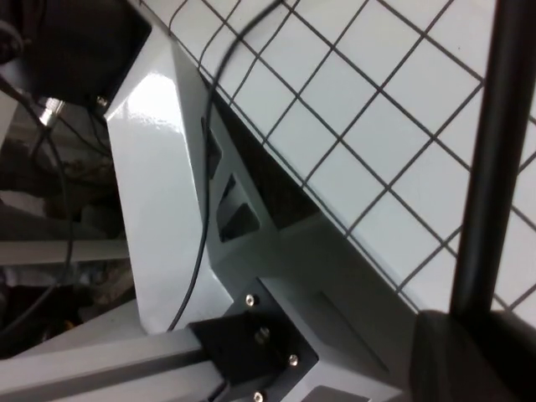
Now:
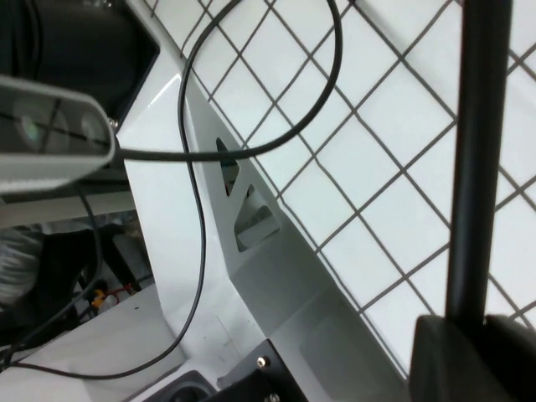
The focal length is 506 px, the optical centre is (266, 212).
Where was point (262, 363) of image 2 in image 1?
[251, 302]
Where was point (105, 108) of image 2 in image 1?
[97, 84]
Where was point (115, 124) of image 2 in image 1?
[104, 103]
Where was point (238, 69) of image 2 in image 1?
[223, 34]
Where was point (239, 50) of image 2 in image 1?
[225, 18]
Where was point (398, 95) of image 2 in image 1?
[371, 25]
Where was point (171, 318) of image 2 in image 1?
[150, 324]
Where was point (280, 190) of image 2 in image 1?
[265, 136]
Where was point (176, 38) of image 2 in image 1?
[164, 19]
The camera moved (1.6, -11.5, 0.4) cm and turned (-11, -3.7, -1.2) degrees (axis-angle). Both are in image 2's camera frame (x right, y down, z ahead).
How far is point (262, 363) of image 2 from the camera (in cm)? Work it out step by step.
Match in image 1: (251, 302)
Lens distortion: small
With the camera's turn undone = (251, 302) rotated by (11, 3.7, 1.2) degrees = (283, 204)
Disparity in y = 204 - 363 = -159 px
Pixels from centre = 204 - 212 = -8 px
Depth = (focal length * move down - pixels from centre * move ahead) / disparity = (506 * (-11.5) - (-8) * 0.4) / (-159) = (-5819 - (-3.2)) / (-159) = -5815.8 / (-159) = 36.6 cm
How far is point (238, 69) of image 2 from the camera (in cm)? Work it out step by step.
Match in image 1: (223, 34)
Lens distortion: small
With the camera's turn undone = (223, 34) rotated by (11, 3.7, 1.2) degrees = (259, -84)
Disparity in y = -84 - 69 = -153 px
Pixels from centre = -84 - 212 = -296 px
Depth = (focal length * move down - pixels from centre * move ahead) / disparity = (506 * (-11.5) - (-296) * 0.4) / (-153) = (-5819 - (-118.4)) / (-153) = -5700.6 / (-153) = 37.3 cm
